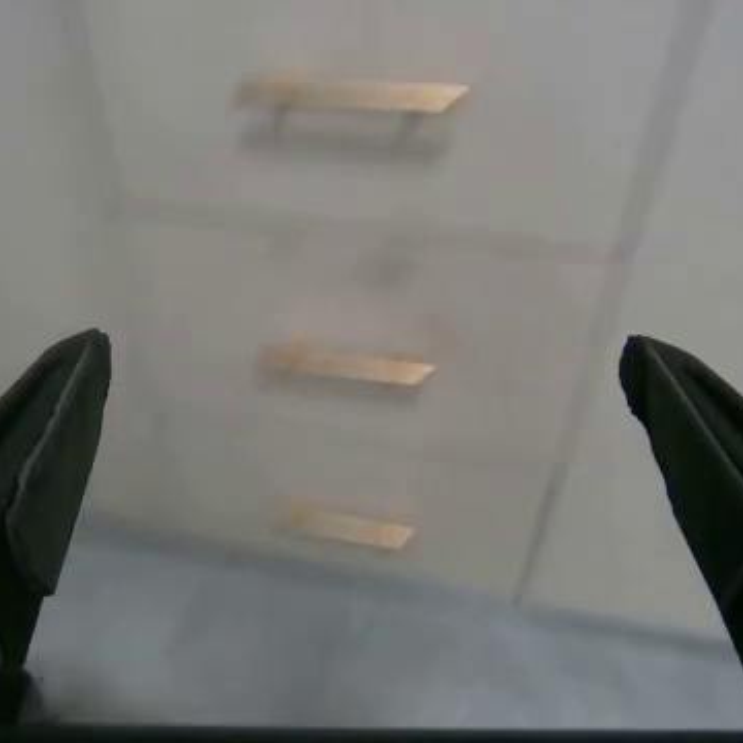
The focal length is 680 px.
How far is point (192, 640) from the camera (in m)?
0.781
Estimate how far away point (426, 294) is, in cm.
55.0
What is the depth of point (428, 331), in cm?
57.3
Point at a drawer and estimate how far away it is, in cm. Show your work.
Pixel: (514, 166)
Edges: (110, 124), (640, 124)
Span in the image = 640 − 110 = 530 px
Physical span ≈ 37.6 cm
Distance = focal length × physical span / span in the image = 680 × 37.6 / 530 = 48.2 cm
